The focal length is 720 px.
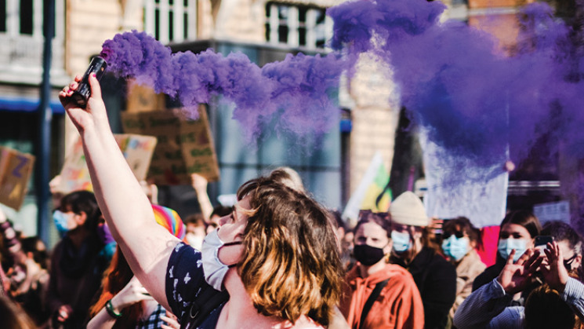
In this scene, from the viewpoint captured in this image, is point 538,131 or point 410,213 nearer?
point 538,131

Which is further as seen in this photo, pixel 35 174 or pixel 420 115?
pixel 35 174

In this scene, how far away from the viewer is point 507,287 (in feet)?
9.74

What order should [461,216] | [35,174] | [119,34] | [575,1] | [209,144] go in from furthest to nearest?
[35,174], [209,144], [461,216], [575,1], [119,34]

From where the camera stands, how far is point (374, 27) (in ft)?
11.2

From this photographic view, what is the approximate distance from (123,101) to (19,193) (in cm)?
550

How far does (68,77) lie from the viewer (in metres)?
13.8

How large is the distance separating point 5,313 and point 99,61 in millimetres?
987

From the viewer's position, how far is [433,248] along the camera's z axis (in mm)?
4758

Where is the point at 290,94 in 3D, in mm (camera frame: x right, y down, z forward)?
(-7, -316, 3270)

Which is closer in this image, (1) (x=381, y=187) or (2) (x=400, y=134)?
(2) (x=400, y=134)

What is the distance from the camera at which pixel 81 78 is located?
78.3 inches

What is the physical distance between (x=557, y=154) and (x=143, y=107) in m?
7.35

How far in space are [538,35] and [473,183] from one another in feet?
2.79

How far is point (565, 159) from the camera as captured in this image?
3.32 metres

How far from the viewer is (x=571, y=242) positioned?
3301 mm

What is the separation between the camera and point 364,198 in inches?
290

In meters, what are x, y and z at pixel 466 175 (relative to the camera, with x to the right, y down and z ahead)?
(0.93, 0.06, 3.82)

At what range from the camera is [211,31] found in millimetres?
14359

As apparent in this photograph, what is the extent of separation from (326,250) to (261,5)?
1340 cm

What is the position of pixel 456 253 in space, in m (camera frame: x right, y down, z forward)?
(1.11, 0.60, 4.86)

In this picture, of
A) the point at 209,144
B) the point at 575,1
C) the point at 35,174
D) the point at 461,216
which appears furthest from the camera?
the point at 35,174

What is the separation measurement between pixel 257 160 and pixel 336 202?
2.01m
